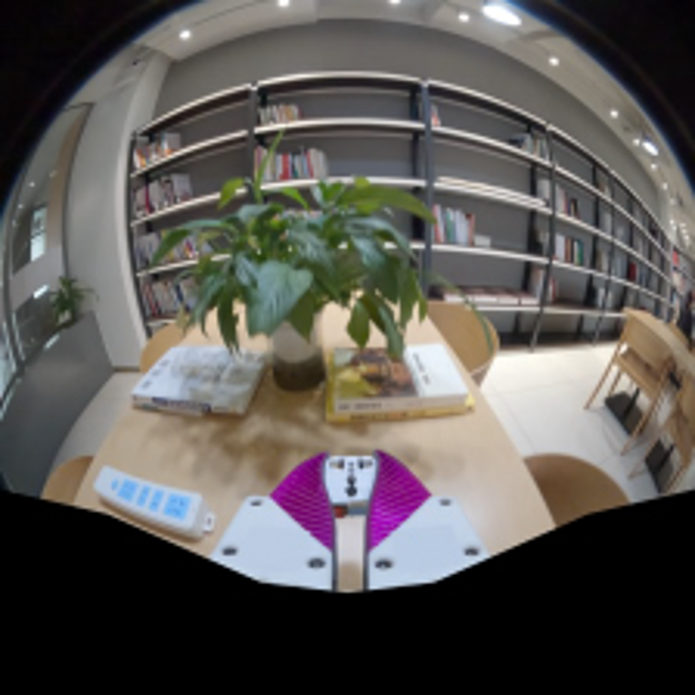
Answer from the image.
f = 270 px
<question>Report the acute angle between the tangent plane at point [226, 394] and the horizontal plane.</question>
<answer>3°</answer>
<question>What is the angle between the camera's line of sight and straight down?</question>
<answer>60°</answer>
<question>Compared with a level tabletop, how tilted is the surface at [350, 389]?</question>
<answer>1°</answer>
